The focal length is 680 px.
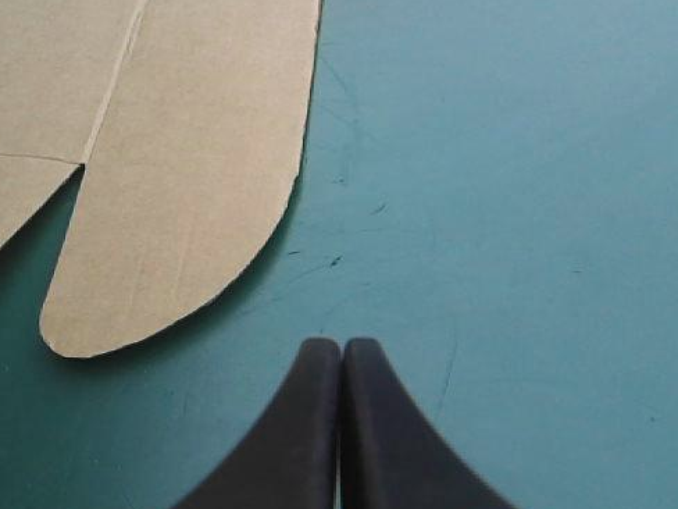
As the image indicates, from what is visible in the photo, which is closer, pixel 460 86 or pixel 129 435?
pixel 129 435

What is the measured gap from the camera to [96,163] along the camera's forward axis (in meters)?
0.318

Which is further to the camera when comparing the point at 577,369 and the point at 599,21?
the point at 599,21

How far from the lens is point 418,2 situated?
36.8 cm

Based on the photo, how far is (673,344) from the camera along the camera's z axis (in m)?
0.279

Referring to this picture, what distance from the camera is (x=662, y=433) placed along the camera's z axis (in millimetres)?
263

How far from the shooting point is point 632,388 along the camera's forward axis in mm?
271

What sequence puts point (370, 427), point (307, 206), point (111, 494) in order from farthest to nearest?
1. point (307, 206)
2. point (111, 494)
3. point (370, 427)

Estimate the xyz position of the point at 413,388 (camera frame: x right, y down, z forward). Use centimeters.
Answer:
(2.9, 5.2, 27.1)

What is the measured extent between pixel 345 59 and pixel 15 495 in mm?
241

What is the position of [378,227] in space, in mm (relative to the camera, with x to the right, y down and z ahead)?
(18, -12, 303)

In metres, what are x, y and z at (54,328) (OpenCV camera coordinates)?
(-0.115, 0.030, 0.280)

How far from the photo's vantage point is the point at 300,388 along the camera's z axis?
0.099 m

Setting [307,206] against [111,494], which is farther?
[307,206]

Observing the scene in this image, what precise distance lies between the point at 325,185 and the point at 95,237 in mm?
104

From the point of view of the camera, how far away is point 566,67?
13.62 inches

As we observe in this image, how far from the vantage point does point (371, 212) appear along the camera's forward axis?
1.007ft

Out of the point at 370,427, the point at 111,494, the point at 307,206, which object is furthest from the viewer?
the point at 307,206

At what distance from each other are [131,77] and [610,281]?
24.6 centimetres

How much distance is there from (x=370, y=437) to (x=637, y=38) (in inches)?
13.18

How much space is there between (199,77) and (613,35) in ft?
0.708

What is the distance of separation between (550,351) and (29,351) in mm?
207

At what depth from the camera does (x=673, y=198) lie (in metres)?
0.310
